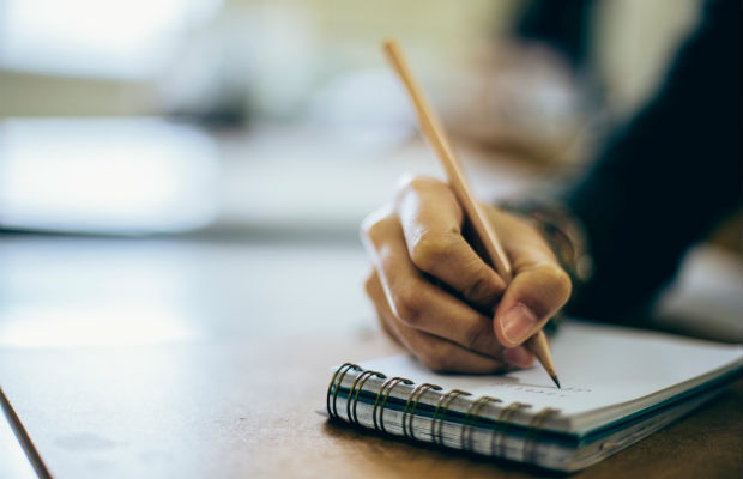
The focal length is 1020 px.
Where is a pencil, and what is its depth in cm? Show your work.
Location: (461, 191)
Edge pixels: (387, 40), (557, 384)
Span in the image = sqrt((557 - 387)**2 + (384 - 40)**2) = 384 px
Physical span ~ 17.5 cm
Distance from the camera = focal length * physical span / span in the image = 1020 * 17.5 / 384 = 46.5 cm
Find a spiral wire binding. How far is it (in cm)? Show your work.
Location: (439, 411)
Edge pixels: (328, 387), (539, 432)
Span in the image = sqrt((539 - 328)**2 + (432 - 387)**2) = 216 px
Physical span ~ 8.0 cm
Distance from the camera = focal length * physical span / span in the image = 1020 * 8.0 / 216 = 37.8 cm
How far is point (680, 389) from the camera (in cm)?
42.1
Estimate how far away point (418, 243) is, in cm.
42.6
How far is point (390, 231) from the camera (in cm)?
45.7
